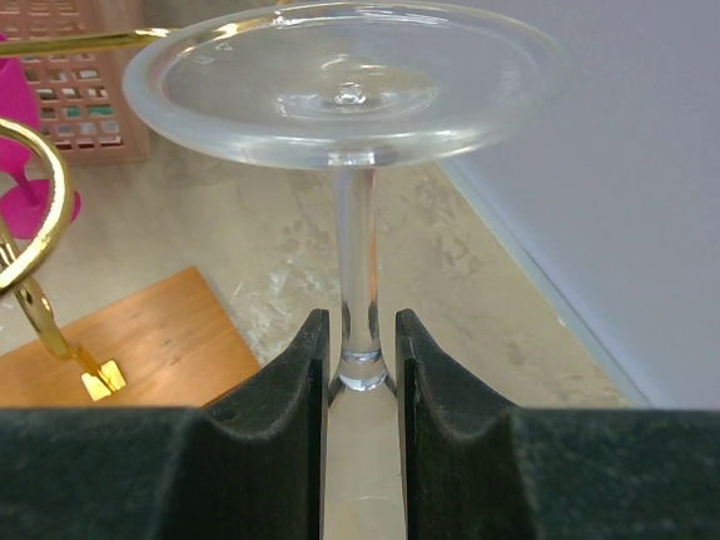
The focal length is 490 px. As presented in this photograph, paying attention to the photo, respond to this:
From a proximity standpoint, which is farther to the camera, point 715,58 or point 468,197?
point 468,197

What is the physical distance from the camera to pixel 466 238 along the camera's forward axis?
53.6 centimetres

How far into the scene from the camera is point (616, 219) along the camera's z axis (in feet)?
1.445

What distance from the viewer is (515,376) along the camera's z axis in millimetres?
455

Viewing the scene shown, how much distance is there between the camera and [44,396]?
0.373m

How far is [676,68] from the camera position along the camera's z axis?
351 millimetres

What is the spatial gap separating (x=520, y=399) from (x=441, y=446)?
411 mm

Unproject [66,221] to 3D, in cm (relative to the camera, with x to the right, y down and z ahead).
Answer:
(-5.7, -0.9, 9.5)

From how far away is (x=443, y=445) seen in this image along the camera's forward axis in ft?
0.213

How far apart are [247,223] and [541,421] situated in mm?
490

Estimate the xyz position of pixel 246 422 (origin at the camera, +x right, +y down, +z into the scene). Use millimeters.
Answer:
(-16, 21, 69)

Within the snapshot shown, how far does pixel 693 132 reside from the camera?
357 mm

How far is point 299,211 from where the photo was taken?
1.723 feet

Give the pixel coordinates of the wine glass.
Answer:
(348, 78)

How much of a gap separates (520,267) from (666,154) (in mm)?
186

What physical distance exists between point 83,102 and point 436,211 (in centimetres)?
37.0

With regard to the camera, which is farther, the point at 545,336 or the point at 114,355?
the point at 545,336

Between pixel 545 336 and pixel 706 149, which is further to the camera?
pixel 545 336
